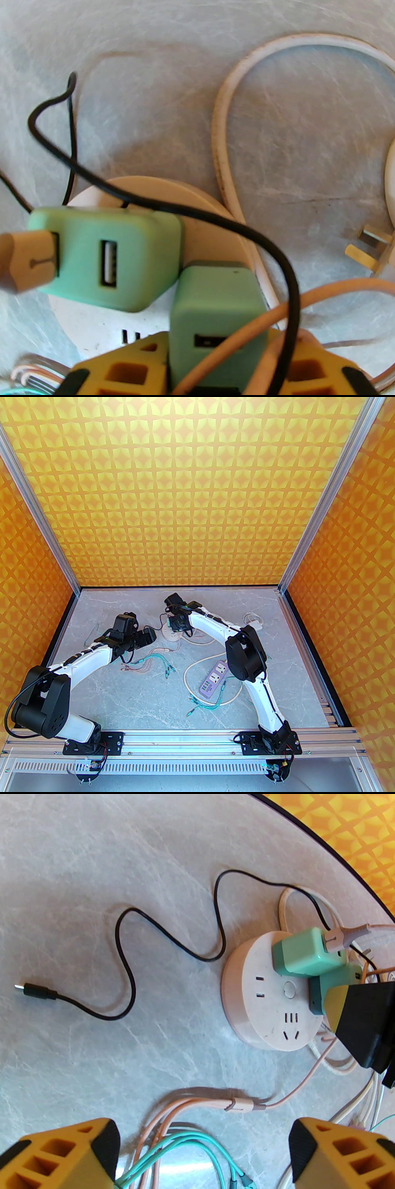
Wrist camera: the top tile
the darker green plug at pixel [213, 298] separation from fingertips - 3.1 cm
